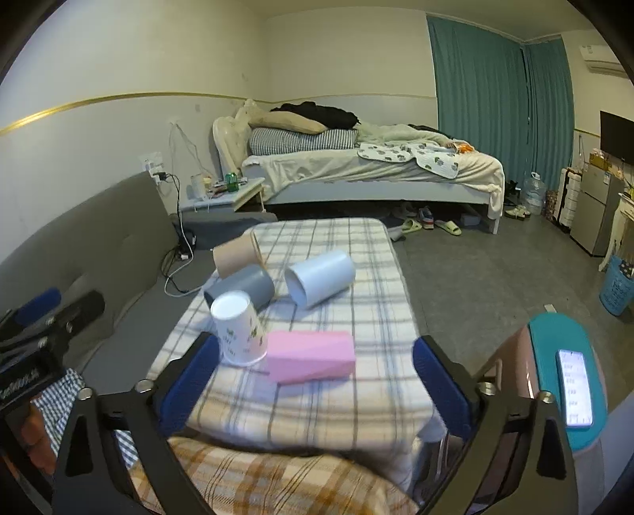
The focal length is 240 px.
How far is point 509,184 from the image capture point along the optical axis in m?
2.44

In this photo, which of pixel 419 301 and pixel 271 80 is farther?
pixel 271 80

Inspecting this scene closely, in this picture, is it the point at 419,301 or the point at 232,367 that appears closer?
the point at 232,367

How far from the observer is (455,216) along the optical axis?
180.1 centimetres

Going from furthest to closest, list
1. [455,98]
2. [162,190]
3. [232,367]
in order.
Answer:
[455,98] → [162,190] → [232,367]

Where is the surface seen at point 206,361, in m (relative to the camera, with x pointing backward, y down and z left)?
(-0.091, 0.041, 0.047)

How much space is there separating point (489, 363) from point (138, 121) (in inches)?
64.69

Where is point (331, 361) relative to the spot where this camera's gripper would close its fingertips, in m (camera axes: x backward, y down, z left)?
(-0.121, 0.066, -0.016)

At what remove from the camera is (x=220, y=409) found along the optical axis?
0.24 m

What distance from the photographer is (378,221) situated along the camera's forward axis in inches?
26.06

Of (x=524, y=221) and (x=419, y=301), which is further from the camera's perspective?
(x=524, y=221)

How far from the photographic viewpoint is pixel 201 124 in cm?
133.9

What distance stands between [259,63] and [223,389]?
316.3 centimetres

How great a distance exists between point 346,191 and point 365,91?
6.000ft

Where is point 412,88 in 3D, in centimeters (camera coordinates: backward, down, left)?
(-224.8, -218.3, -117.9)

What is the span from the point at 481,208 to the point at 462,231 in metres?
0.35

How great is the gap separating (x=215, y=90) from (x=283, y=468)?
2.14 m

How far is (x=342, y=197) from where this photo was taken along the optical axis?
1639 mm

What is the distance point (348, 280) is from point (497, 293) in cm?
112.5

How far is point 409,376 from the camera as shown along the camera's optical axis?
0.26 m

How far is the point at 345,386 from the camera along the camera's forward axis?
10.38 inches

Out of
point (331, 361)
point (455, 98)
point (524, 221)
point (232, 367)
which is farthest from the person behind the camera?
point (455, 98)

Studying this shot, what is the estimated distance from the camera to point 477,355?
775mm

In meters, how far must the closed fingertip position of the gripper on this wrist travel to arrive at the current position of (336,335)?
0.15

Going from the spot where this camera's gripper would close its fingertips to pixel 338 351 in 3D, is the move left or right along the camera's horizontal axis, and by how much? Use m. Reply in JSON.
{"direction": "right", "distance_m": 0.023}

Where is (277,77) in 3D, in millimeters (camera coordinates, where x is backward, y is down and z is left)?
(-2373, -2378, 484)

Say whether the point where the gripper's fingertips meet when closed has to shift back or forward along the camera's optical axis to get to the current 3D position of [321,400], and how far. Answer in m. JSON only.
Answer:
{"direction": "forward", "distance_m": 0.121}
